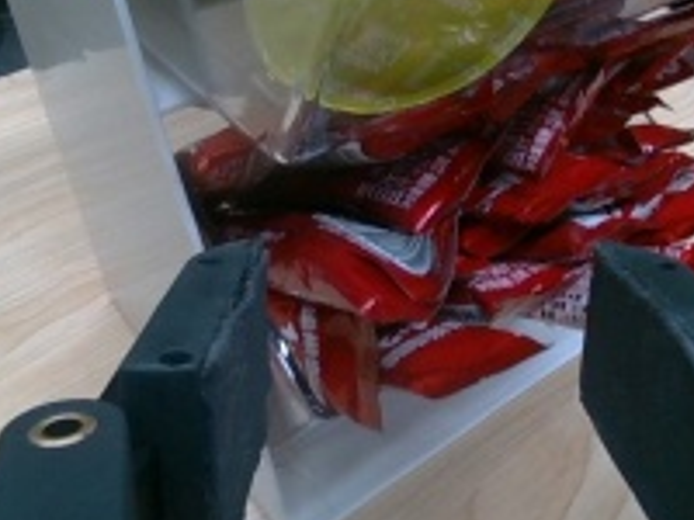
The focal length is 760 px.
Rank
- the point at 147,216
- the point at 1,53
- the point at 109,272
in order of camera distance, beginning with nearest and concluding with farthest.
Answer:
the point at 147,216 < the point at 109,272 < the point at 1,53

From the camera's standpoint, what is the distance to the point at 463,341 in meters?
0.145

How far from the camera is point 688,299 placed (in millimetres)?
86

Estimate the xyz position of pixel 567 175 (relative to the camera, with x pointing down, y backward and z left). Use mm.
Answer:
(-18, -158, -47)

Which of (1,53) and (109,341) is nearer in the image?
(109,341)

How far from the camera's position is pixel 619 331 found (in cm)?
9.4

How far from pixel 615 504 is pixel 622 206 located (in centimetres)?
9.7

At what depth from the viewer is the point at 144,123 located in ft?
0.483

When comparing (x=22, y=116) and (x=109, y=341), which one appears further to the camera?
(x=22, y=116)

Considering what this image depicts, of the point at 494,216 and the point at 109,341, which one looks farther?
the point at 109,341

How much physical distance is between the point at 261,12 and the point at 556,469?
0.572ft

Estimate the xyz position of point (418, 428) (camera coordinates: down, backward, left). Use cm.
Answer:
(5.3, -23.7, -2.2)

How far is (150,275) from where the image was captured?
20.5 centimetres

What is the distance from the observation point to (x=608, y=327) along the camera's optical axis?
9.7cm

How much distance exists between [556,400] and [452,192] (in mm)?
128

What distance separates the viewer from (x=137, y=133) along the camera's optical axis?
6.11 inches

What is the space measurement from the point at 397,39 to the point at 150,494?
0.252 feet

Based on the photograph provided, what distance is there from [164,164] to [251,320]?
2.60 inches

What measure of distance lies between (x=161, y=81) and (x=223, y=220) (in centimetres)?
3.2

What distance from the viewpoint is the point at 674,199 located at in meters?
0.175

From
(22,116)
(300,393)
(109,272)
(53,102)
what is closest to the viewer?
(300,393)

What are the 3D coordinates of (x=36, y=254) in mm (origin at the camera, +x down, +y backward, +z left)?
(-2, -302, 124)

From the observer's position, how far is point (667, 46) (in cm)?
15.6
